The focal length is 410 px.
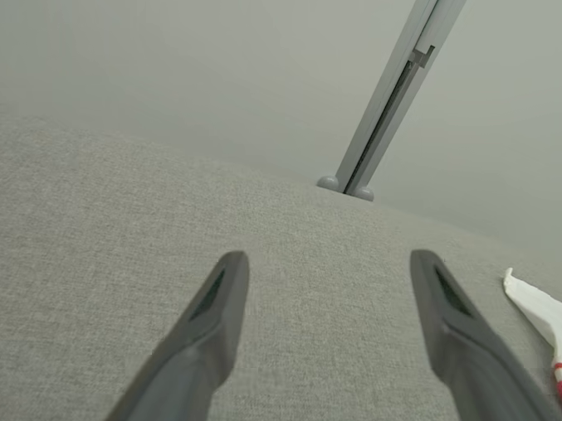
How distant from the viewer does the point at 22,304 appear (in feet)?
0.62

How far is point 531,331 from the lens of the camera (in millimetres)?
291

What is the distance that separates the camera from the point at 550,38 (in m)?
0.62

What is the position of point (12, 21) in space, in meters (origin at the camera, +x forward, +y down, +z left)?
(0.614, -0.259, 0.365)

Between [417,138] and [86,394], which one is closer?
[86,394]

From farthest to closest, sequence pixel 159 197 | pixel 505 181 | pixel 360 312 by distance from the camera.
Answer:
pixel 505 181 → pixel 159 197 → pixel 360 312

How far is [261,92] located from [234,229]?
434 mm

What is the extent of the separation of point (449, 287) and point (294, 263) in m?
0.19

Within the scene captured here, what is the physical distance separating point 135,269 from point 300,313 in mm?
92

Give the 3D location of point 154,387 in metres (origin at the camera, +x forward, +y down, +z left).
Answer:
(0.070, 0.030, 0.021)

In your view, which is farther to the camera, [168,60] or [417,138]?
[417,138]

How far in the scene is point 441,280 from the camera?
0.09m

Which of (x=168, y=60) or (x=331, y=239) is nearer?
(x=331, y=239)

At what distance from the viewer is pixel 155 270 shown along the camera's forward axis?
0.23 m

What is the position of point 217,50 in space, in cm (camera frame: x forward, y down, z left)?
(63.8, -23.7, 9.1)

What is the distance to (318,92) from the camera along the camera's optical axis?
2.212 feet

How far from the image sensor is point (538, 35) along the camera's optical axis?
24.38 inches

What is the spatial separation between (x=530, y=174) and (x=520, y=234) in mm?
150

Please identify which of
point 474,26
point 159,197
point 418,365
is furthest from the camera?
point 474,26

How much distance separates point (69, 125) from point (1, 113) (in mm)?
45

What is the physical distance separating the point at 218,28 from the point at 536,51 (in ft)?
1.67

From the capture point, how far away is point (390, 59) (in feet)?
2.12

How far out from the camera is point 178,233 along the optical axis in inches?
10.41
